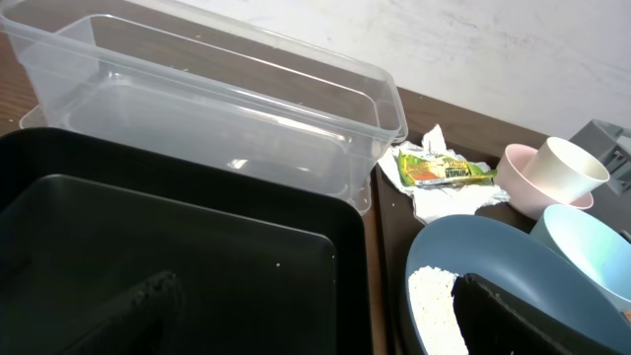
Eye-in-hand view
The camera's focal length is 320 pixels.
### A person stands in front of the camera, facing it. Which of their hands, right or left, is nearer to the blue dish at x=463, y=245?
left

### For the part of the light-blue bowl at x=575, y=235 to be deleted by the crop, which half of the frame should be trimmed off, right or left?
right

